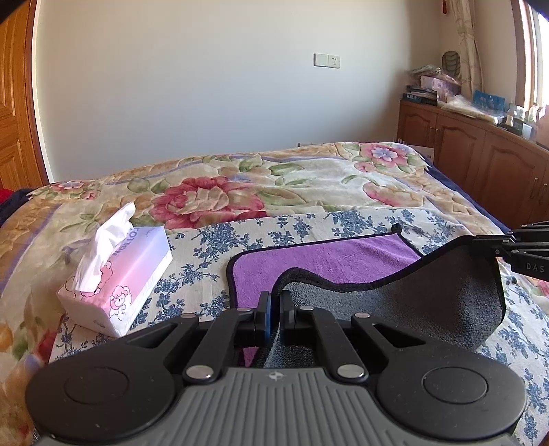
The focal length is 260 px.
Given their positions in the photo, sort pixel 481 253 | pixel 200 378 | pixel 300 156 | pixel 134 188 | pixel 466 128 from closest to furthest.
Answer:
1. pixel 200 378
2. pixel 481 253
3. pixel 134 188
4. pixel 300 156
5. pixel 466 128

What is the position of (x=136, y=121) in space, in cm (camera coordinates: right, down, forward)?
(-80.2, -66.1, 119.2)

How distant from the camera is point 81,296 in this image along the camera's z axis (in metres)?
0.197

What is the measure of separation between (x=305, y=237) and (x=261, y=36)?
1.319 m

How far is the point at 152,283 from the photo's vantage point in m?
0.284

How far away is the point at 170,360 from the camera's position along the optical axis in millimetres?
65

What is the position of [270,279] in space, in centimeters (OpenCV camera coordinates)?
(-0.8, 5.0, 30.2)

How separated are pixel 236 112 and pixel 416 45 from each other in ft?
4.465

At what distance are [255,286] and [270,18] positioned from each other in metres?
1.472

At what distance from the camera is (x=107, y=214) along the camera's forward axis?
49.5 centimetres

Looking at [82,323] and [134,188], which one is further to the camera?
[134,188]

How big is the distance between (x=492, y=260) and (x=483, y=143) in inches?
44.90

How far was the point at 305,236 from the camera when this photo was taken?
0.389 m

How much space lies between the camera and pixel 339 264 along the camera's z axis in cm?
32.3

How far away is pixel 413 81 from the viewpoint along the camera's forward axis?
4.310 feet

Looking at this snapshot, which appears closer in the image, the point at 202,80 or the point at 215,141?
the point at 202,80

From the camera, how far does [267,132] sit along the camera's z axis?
1.417 meters

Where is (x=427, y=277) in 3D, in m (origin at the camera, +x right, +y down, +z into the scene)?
(0.141, 0.038, 0.210)

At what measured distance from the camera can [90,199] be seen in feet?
1.792

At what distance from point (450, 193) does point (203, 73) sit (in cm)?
129.8

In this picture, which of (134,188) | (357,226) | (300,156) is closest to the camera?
(357,226)

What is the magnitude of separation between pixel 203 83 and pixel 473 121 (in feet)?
4.704

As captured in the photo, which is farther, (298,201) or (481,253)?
(298,201)
